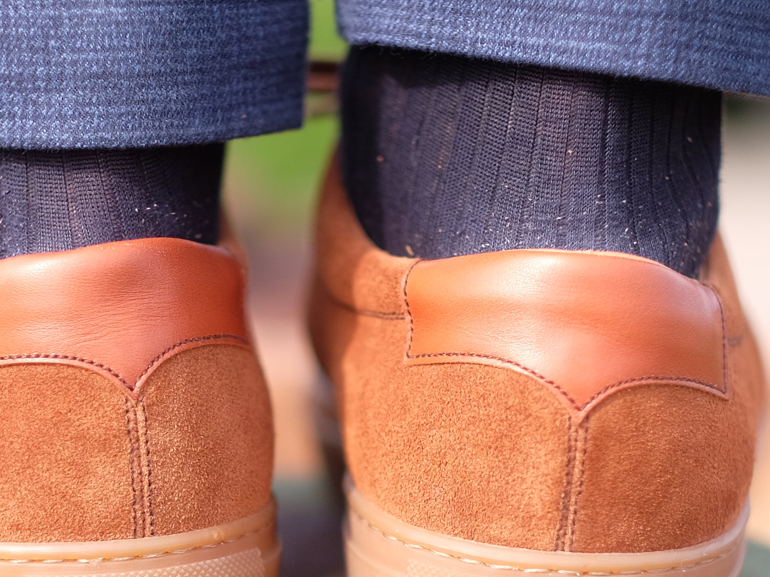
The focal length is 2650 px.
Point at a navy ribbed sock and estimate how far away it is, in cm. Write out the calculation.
Position in the image: (527, 159)
Edge pixels: (341, 135), (717, 182)
Apparent size = sqrt((717 - 341)^2 + (182 - 135)^2) = 379 px
Real size: about 8.0 cm
Distance = focal length * real size / apparent size = 2650 * 8.0 / 379 = 55.9 cm
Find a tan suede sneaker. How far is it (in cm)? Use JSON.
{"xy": [4, 459], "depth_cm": 54.0}
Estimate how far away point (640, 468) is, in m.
0.531
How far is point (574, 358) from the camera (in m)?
0.529
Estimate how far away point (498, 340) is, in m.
0.535
